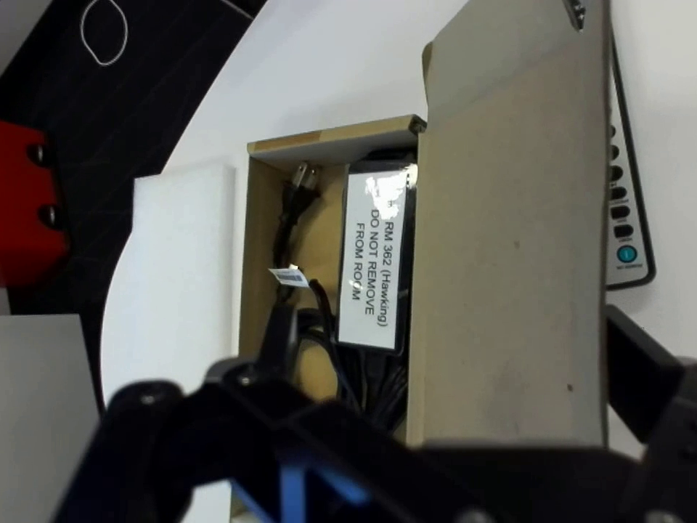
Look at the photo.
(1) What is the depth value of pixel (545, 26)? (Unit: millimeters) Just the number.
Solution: 174
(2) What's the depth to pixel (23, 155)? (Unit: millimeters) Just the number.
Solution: 2048
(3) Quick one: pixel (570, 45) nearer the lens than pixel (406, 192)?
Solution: Yes.
